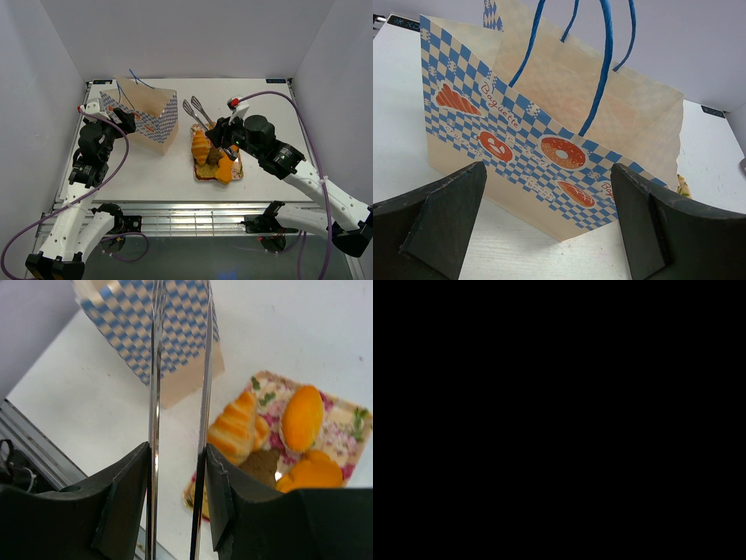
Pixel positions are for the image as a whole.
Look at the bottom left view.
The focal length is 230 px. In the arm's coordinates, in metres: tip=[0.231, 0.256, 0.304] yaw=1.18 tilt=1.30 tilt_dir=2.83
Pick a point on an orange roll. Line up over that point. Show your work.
Orange roll: at (302, 417)
Spot straight below the gripper: (226, 494)
Gap right in the picture ≈ 0.131 m
Gap up in the picture ≈ 0.105 m
Picture right, in the arm's axes = (cos(yaw), sin(yaw)) = (cos(1.18), sin(1.18)) = (0.381, 0.925)
Picture up, in the arm's axes = (-sin(yaw), cos(yaw)) = (-0.925, 0.381)
Move = gap right * picture right + gap up * picture up = 0.131 * (0.381, 0.925) + 0.105 * (-0.925, 0.381) = (-0.047, 0.161) m
Target = tip + move = (0.231, 0.256) + (-0.047, 0.161) = (0.184, 0.417) m
Length of the move = sqrt((-0.047)^2 + 0.161^2) = 0.168 m
Lined up before the move (within 0.02 m)? 0.168 >= 0.02, so no
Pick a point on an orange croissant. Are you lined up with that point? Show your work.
Orange croissant: at (236, 429)
Spot straight below the gripper: (226, 494)
Gap right in the picture ≈ 0.031 m
Gap up in the picture ≈ 0.081 m
Picture right, in the arm's axes = (cos(yaw), sin(yaw)) = (cos(1.18), sin(1.18)) = (0.381, 0.925)
Picture up, in the arm's axes = (-sin(yaw), cos(yaw)) = (-0.925, 0.381)
Move = gap right * picture right + gap up * picture up = 0.031 * (0.381, 0.925) + 0.081 * (-0.925, 0.381) = (-0.063, 0.060) m
Target = tip + move = (0.231, 0.256) + (-0.063, 0.060) = (0.168, 0.316) m
Length of the move = sqrt((-0.063)^2 + 0.060^2) = 0.087 m
Lined up (within 0.02 m)? 0.087 >= 0.02, so no
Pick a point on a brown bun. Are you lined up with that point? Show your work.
Brown bun: at (260, 465)
Spot straight below the gripper: (226, 494)
Gap right in the picture ≈ 0.061 m
Gap up in the picture ≈ 0.035 m
Picture right, in the arm's axes = (cos(yaw), sin(yaw)) = (cos(1.18), sin(1.18)) = (0.381, 0.925)
Picture up, in the arm's axes = (-sin(yaw), cos(yaw)) = (-0.925, 0.381)
Move = gap right * picture right + gap up * picture up = 0.061 * (0.381, 0.925) + 0.035 * (-0.925, 0.381) = (-0.009, 0.070) m
Target = tip + move = (0.231, 0.256) + (-0.009, 0.070) = (0.222, 0.326) m
Length of the move = sqrt((-0.009)^2 + 0.070^2) = 0.071 m
Lined up (within 0.02 m)? 0.071 >= 0.02, so no
